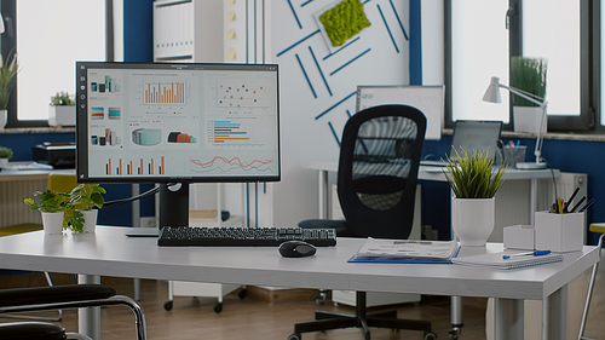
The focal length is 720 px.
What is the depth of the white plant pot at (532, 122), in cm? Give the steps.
Edge pixels: (513, 120), (547, 120)
Real size ~ 18.4 cm
Size in pixels = 547 - 513 = 34 px
Depth = focal length * real size / size in pixels = 720 * 18.4 / 34 = 389.6 cm
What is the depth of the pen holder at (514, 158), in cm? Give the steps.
Edge pixels: (502, 150), (526, 150)
Real size ~ 12.7 cm
Size in pixels = 526 - 502 = 24 px
Depth = focal length * real size / size in pixels = 720 * 12.7 / 24 = 381.0 cm
